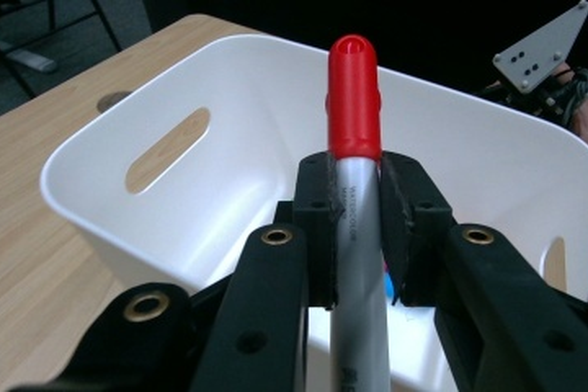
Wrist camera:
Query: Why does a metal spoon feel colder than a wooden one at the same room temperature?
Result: Metal conducts heat away from your hand faster than wood does.
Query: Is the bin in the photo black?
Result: No, the bin is white.
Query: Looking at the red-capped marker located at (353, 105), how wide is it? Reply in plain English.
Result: Somewhere near 0.019 meters.
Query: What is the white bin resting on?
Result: The white bin is resting on a wooden table.
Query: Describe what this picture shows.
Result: A black gripper holds a marker with a red cap upright in front of a white plastic bin on a light wooden table.
